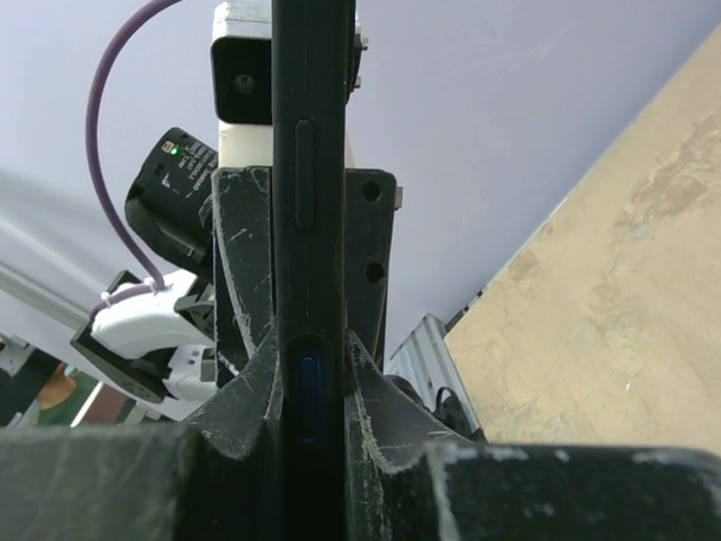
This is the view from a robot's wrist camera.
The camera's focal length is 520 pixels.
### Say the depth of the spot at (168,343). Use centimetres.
44.3 centimetres

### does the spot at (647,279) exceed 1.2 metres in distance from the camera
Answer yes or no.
No

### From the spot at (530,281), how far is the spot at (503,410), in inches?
6.8 inches

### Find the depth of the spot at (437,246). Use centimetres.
77.4 centimetres

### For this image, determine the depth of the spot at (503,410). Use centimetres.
55.1 centimetres

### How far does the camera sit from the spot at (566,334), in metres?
0.538 metres

